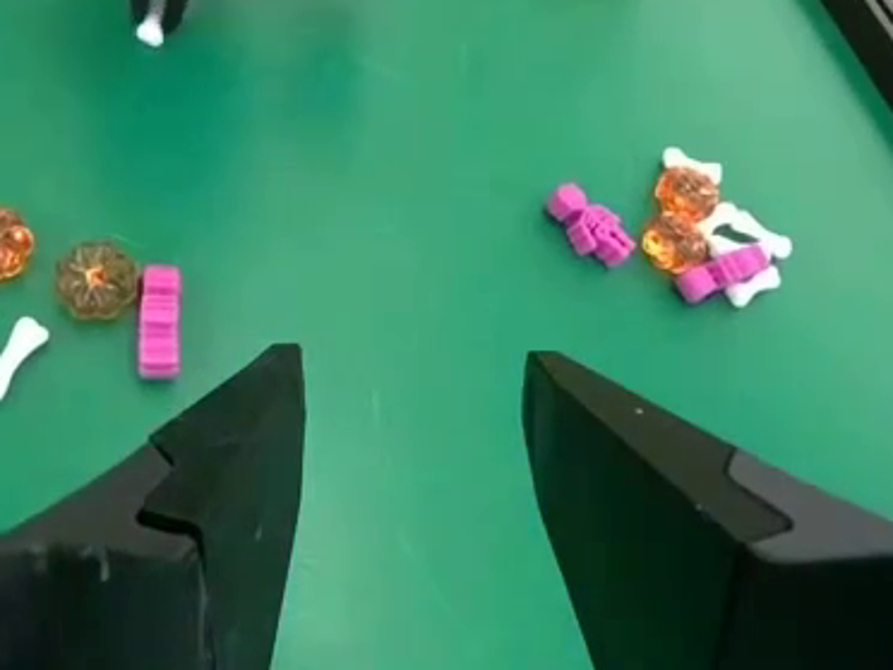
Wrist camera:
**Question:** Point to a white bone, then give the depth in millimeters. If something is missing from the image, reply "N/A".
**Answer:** (6, 363), 215mm

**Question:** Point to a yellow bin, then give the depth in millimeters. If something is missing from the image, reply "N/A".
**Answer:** N/A

